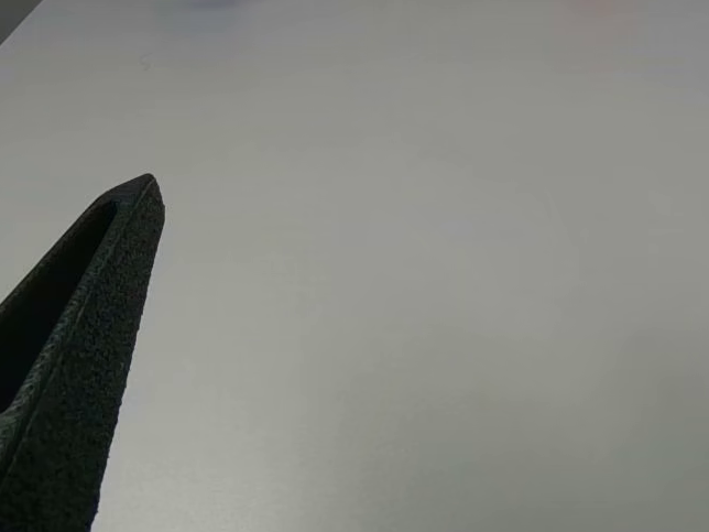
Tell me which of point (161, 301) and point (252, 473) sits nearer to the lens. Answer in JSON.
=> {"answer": "point (252, 473)"}
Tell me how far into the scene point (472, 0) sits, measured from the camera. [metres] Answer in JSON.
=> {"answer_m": 0.469}
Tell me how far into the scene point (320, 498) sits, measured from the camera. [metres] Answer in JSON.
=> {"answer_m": 0.232}
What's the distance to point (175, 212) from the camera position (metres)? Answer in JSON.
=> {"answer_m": 0.340}
